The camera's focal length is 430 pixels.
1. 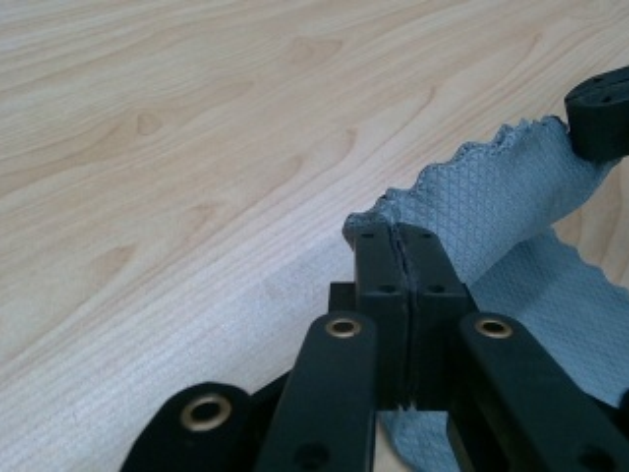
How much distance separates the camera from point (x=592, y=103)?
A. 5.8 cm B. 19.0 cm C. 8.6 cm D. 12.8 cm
D
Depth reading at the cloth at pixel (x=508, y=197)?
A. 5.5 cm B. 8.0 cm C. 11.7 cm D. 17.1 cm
C
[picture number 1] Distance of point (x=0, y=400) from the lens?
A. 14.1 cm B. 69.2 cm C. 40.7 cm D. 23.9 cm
A
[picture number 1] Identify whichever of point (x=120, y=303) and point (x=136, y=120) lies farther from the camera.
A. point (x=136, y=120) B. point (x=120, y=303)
A
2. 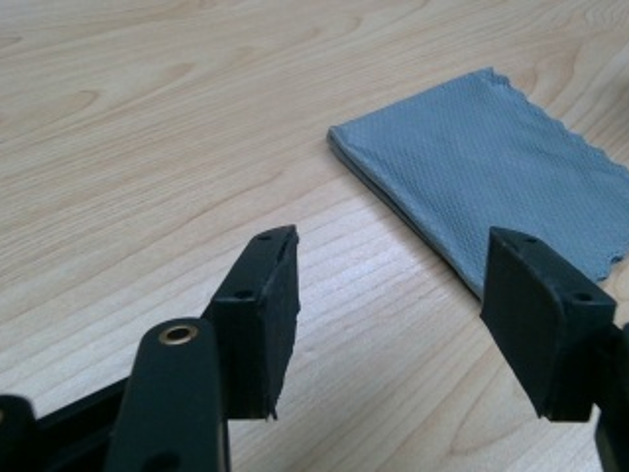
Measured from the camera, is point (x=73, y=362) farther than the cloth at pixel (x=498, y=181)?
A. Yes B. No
B
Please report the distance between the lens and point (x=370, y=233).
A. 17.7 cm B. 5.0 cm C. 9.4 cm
A
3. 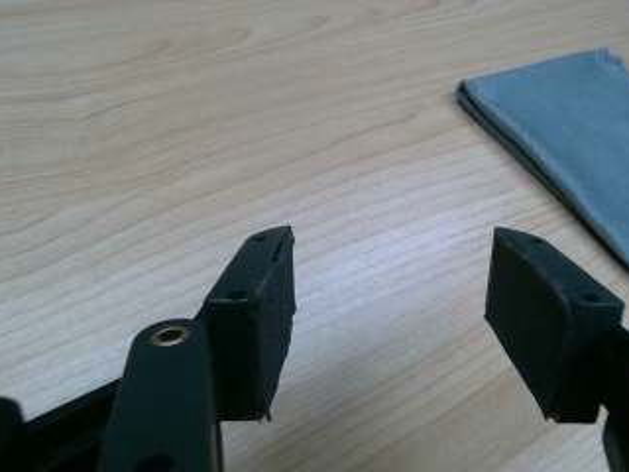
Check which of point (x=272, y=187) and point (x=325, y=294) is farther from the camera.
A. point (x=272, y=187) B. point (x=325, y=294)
A
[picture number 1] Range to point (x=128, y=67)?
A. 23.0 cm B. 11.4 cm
A
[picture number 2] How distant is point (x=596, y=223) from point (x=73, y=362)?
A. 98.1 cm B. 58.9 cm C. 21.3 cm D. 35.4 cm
C
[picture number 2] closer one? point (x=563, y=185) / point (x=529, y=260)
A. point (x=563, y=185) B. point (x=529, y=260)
B
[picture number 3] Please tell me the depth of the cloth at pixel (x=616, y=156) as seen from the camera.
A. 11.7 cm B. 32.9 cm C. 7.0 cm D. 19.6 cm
D
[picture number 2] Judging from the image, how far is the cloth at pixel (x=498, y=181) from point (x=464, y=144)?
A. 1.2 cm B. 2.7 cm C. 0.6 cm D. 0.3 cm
B
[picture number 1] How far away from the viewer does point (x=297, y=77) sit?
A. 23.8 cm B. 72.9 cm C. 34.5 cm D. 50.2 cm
A
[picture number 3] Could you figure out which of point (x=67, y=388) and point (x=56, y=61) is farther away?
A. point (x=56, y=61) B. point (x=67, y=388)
A
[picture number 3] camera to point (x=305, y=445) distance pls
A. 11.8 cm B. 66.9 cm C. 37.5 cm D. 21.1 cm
A
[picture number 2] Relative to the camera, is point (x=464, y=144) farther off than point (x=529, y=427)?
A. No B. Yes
B
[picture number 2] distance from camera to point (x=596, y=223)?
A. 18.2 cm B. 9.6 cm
A
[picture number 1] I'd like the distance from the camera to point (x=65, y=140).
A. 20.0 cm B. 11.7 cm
A
